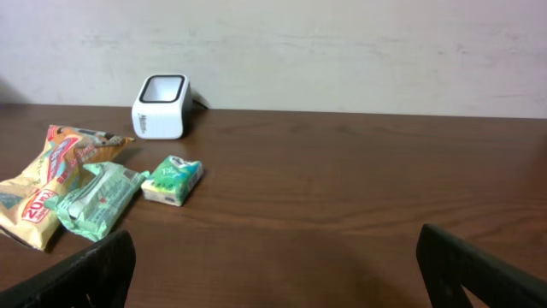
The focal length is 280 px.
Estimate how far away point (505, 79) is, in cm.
53.9
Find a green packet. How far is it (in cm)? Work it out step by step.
Location: (88, 209)
Opposite edges: (68, 229), (114, 163)
Apparent size = √((114 − 68)² + (229 − 163)²) = 80 px
True size ≈ 9.4 cm
Depth = focal length × true size / apparent size = 280 × 9.4 / 80 = 32.9 cm
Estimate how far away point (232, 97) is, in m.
0.60
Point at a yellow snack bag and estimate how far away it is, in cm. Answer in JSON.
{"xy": [77, 146], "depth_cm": 36.3}
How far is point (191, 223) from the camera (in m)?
0.33
